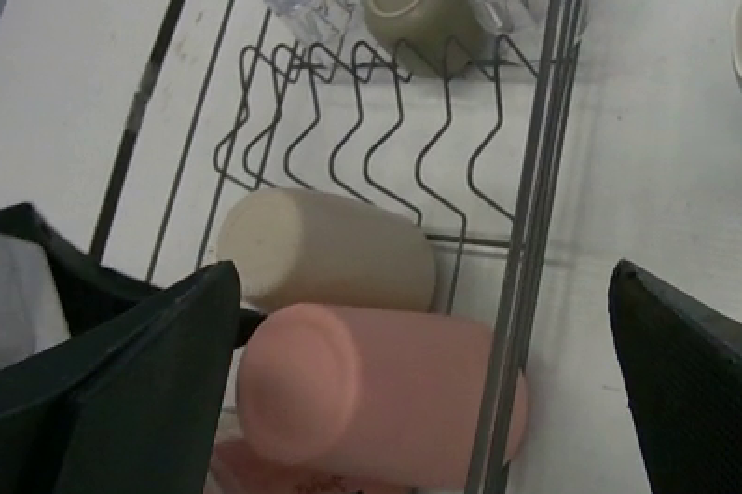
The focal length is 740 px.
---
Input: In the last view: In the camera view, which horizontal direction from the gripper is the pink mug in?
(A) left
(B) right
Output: (A) left
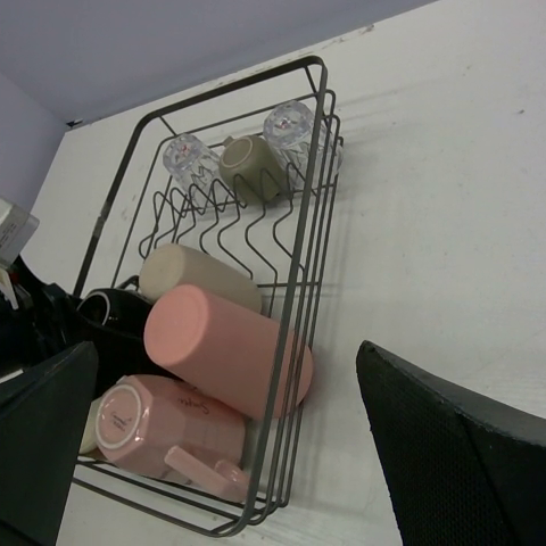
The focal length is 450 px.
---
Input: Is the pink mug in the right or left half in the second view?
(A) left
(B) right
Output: (A) left
